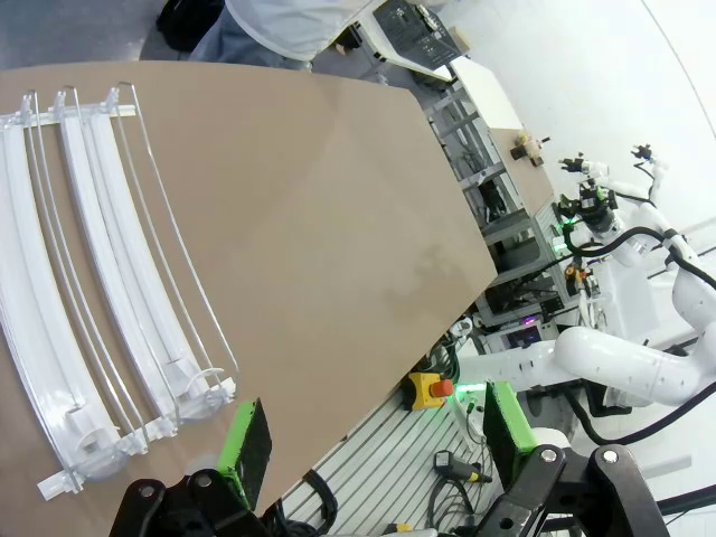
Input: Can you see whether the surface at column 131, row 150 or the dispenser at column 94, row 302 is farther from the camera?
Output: The surface at column 131, row 150
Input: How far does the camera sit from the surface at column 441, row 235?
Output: 93.1 cm
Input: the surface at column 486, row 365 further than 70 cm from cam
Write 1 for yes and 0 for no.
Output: 1
